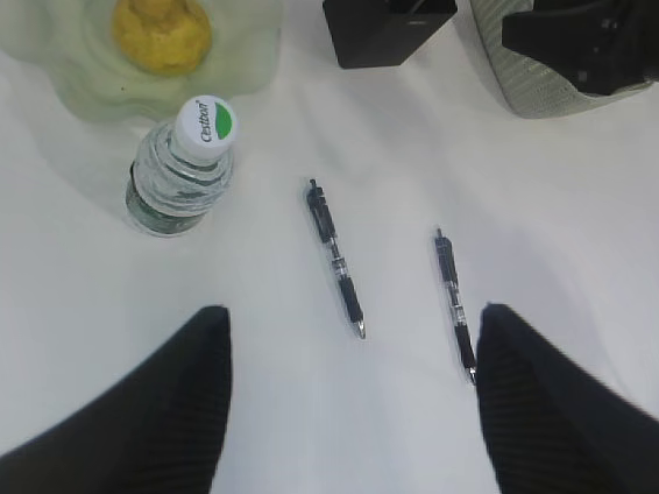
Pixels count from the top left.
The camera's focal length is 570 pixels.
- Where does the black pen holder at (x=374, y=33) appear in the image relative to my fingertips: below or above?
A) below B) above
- B
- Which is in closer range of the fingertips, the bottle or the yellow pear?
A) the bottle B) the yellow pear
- A
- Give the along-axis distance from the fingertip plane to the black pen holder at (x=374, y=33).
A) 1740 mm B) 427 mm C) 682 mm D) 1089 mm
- B
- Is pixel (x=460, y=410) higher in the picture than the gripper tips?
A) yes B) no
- B
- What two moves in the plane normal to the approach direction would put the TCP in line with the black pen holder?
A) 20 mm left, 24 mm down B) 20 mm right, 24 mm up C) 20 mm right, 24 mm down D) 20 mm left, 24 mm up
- B
